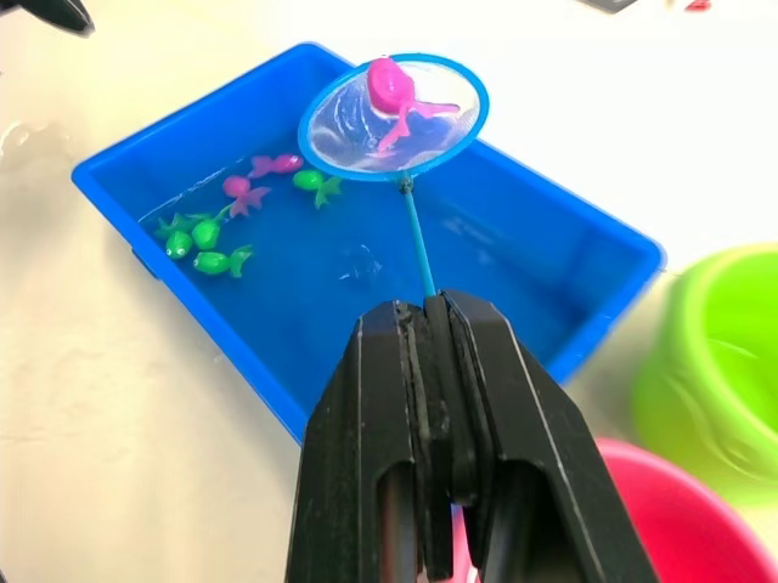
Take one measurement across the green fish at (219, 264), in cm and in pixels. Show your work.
Real size ≈ 3.0 cm
Edges: (195, 268), (243, 261)
Apparent size = √((243 − 195)² + (268 − 261)²) = 49 px
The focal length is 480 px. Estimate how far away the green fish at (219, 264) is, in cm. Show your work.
Depth = focal length × real size ÷ apparent size = 480 × 3.0 ÷ 49 = 29.4 cm
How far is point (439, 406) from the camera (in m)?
0.064
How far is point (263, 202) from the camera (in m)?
0.345
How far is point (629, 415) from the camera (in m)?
0.246
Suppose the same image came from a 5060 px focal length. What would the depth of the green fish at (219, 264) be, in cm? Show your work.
Depth = focal length × real size ÷ apparent size = 5060 × 3.0 ÷ 49 = 309.8 cm
